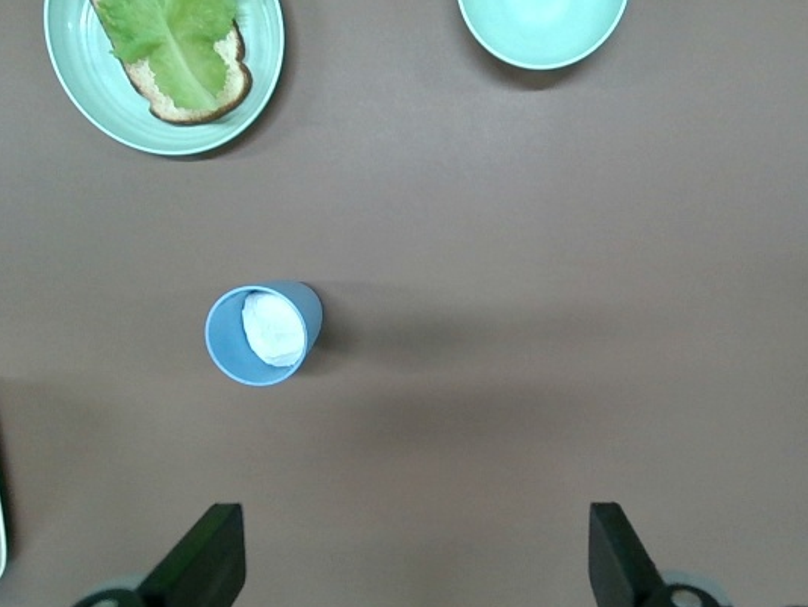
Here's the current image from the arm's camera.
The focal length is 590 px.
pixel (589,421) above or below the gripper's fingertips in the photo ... above
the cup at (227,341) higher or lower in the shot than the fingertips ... higher
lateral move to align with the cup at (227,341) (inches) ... 7.1 left
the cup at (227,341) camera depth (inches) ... 19.3
